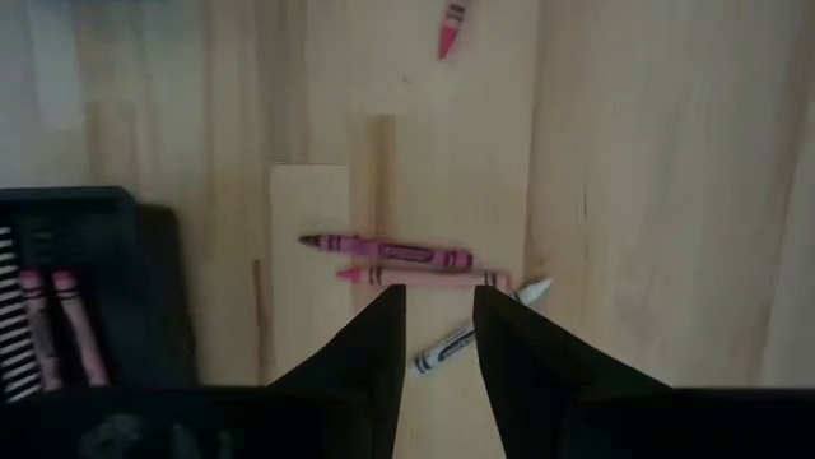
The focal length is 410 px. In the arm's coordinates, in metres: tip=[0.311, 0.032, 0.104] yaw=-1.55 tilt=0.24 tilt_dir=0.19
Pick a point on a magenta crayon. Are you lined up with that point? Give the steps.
Magenta crayon: at (389, 249)
Spot straight below the gripper: (439, 247)
Gap right in the image: about -0.026 m
Gap up in the image: about 0.000 m
Image right, in the arm's axes = (cos(yaw), sin(yaw)) = (cos(-1.55), sin(-1.55)) = (0.021, -1.000)
Image up, in the arm's axes = (-sin(yaw), cos(yaw)) = (1.000, 0.021)
Move = gap right * image right + gap up * image up = -0.026 * (0.021, -1.000) + 0.000 * (1.000, 0.021) = (-0.001, 0.026) m
New position = tip + move = (0.311, 0.032) + (-0.001, 0.026) = (0.310, 0.058) m
Length of the move = sqrt((-0.001)^2 + 0.026^2) = 0.026 m
Lined up (within 0.02 m)? 0.026 >= 0.02, so no
